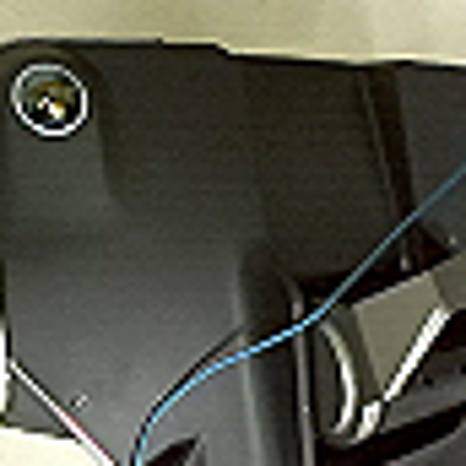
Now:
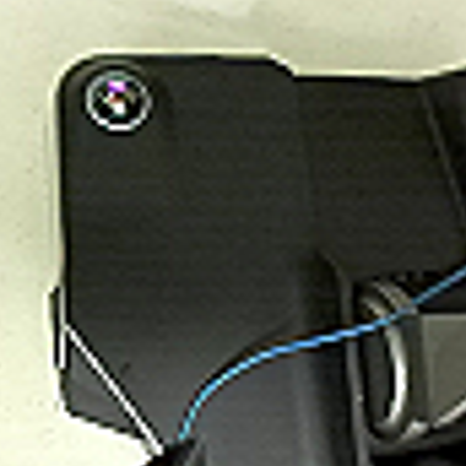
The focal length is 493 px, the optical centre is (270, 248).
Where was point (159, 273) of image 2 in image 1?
[105, 292]
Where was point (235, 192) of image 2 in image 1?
[182, 200]
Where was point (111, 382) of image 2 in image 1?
[62, 413]
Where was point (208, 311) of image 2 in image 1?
[158, 329]
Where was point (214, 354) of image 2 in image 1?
[164, 374]
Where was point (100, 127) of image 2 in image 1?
[32, 131]
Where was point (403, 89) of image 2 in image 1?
[344, 74]
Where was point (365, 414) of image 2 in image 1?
[312, 421]
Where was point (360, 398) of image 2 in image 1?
[307, 407]
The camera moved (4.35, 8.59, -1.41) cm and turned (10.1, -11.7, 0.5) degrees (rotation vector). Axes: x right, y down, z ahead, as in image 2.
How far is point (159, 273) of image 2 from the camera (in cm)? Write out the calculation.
Same point in image 1: (105, 292)
Lens distortion: small
Without the rotation = (105, 292) rotated by (-10.1, 11.7, -0.5) degrees = (209, 379)
Shift in y = 379 - 273 = 106 px
Pixels from centre = 379 - 248 = 131 px
Depth = (focal length × move down - pixels from centre × move ahead) / shift = (493 × 8.59 - 131 × (-1.41)) / 106 = (4234.87 - (-184.71)) / 106 = 4419.58 / 106 = 41.7 cm
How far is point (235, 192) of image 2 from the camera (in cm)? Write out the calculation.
Same point in image 1: (182, 200)
Lens distortion: small
Without the rotation = (182, 200) rotated by (-10.1, 11.7, -0.5) degrees = (284, 288)
Shift in y = 288 - 192 = 96 px
Pixels from centre = 288 - 248 = 40 px
Depth = (focal length × move down - pixels from centre × move ahead) / shift = (493 × 8.59 - 40 × (-1.41)) / 96 = (4234.87 - (-56.4)) / 96 = 4291.27 / 96 = 44.7 cm
